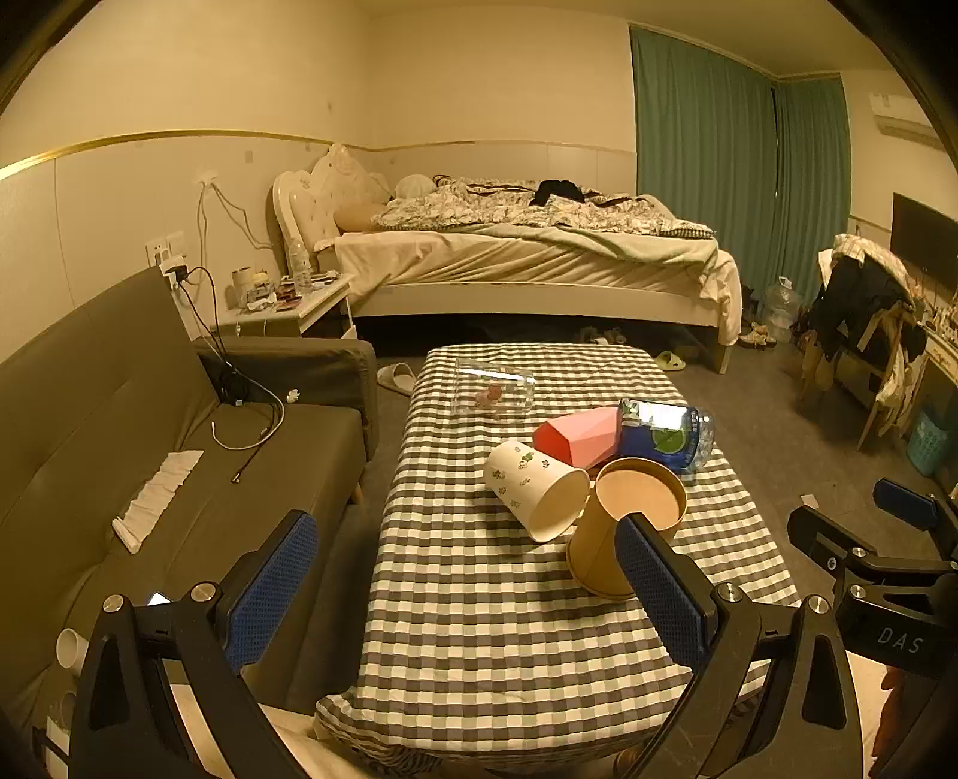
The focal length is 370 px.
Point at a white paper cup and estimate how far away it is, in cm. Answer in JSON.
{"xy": [535, 497], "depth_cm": 28.0}
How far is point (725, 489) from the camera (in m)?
0.334
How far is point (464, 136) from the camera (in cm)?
225.8
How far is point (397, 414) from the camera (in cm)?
136.3
